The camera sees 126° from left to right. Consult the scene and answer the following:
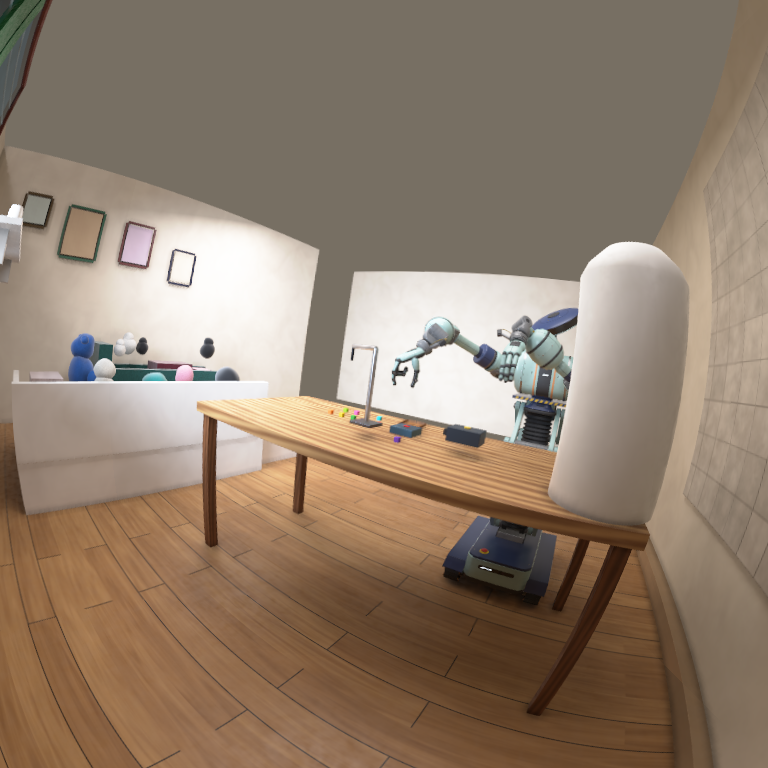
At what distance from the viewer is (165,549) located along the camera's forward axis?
1339mm

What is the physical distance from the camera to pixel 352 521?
6.798 feet

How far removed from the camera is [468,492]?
82.8cm

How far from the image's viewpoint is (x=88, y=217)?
2411 mm

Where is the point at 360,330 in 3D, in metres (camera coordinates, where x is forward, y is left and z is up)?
(7.016, 0.475, 1.081)

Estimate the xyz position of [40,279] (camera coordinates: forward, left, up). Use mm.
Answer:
(2139, 3363, 1023)

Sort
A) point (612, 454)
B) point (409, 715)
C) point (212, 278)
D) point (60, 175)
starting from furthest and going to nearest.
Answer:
point (212, 278), point (60, 175), point (409, 715), point (612, 454)

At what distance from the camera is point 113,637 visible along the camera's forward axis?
0.720 meters

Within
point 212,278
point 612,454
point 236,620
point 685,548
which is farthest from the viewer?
point 212,278

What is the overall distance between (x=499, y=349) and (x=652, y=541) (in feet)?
13.983

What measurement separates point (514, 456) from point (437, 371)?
4998 mm

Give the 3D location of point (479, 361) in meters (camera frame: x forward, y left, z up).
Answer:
(1.607, -0.450, 0.106)

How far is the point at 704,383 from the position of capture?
4.617ft

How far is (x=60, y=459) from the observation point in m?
1.282

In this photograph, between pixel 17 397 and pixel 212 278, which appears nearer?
pixel 17 397

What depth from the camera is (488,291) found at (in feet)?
18.708

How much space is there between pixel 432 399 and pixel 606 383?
5.576 metres

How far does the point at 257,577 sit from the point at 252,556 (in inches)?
6.85

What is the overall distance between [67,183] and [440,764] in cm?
480.7

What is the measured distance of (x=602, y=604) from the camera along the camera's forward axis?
648 mm

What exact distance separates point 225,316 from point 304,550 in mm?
3632

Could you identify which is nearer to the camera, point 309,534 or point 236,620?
point 236,620

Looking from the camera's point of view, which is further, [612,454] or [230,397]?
[230,397]
